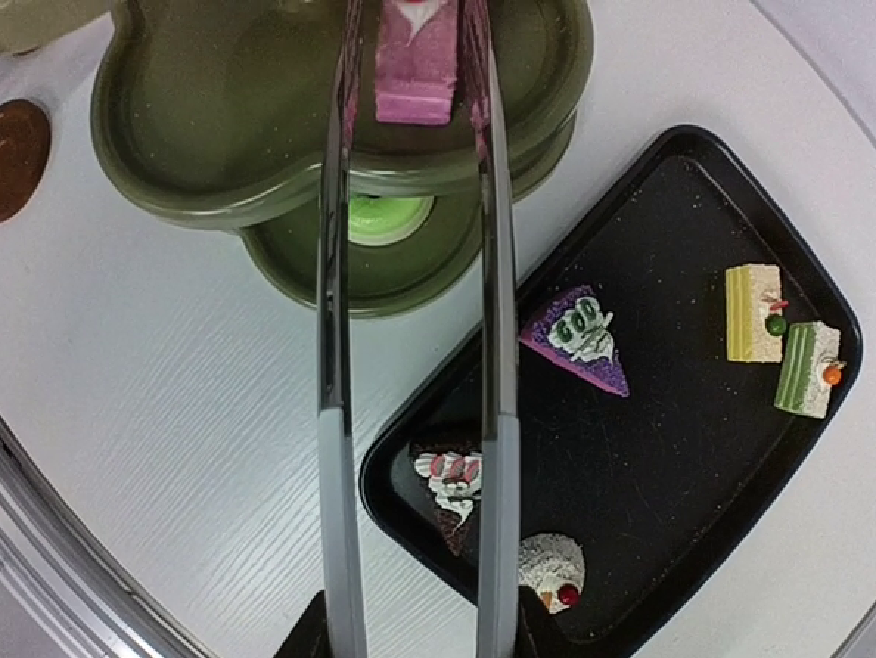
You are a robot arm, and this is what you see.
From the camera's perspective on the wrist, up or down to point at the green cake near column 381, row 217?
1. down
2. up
2
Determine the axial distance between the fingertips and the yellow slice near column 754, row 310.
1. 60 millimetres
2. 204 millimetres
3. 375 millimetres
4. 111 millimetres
2
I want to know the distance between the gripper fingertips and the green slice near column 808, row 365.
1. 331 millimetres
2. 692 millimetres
1
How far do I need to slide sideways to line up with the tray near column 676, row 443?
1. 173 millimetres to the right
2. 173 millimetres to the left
1
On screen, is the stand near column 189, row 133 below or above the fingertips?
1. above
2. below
1
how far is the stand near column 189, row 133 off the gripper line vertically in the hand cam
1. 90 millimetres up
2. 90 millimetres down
1
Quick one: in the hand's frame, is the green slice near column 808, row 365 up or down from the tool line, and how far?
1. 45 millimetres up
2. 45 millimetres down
2
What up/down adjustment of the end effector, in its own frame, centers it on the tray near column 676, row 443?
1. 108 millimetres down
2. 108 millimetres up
1
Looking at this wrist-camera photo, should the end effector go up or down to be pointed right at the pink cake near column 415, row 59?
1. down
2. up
2
